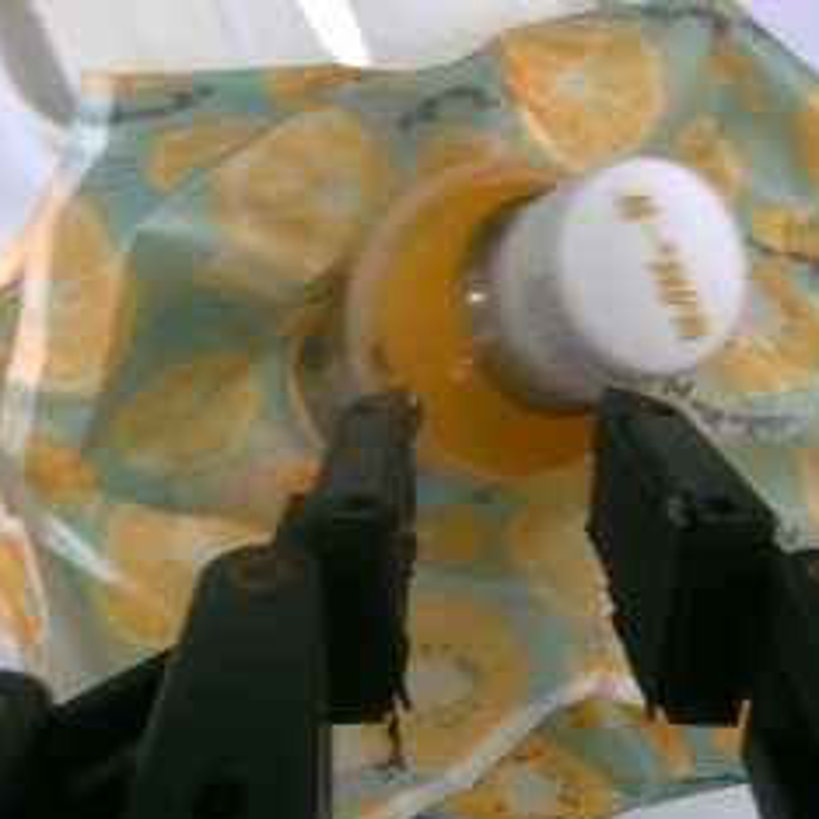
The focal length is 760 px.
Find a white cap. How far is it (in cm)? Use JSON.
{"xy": [617, 278], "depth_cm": 9.8}
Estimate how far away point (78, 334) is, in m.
0.18
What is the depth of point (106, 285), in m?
0.17
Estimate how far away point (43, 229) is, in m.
0.17
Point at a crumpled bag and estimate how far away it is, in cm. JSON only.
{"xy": [145, 435], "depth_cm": 22.0}
